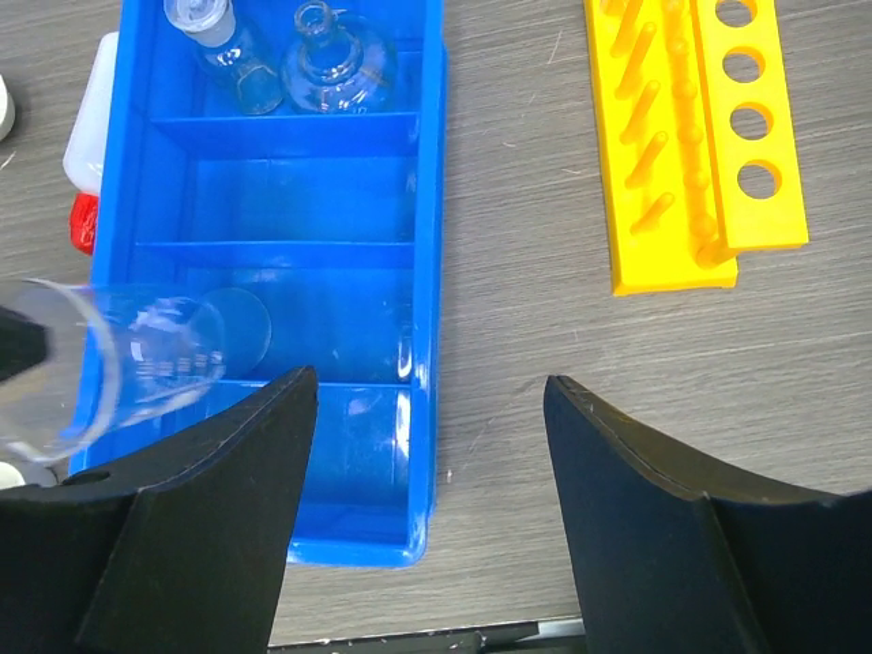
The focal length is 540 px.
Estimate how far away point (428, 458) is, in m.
0.27
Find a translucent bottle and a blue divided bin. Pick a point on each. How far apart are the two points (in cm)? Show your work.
Translucent bottle: pixel (341, 64), depth ≈ 32.5 cm
Blue divided bin: pixel (314, 211), depth ≈ 38.2 cm
Offset across the image ≈ 8.4 cm
Depth offset = 38.2 - 32.5 = 5.7 cm
Distance = √(offset across the image² + depth offset²) = √(8.4² + 5.7²) = 10.2 cm
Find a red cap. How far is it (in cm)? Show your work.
Position in the image: (83, 217)
Edge pixels: (80, 250), (85, 193)
Span in pixels = √((85 - 80)² + (250 - 193)²) = 57 px
Actual span ≈ 3.9 cm
Depth = focal length · actual span / span in pixels = 540 · 3.9 / 57 = 36.9 cm
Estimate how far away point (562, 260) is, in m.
0.36
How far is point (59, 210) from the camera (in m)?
0.41
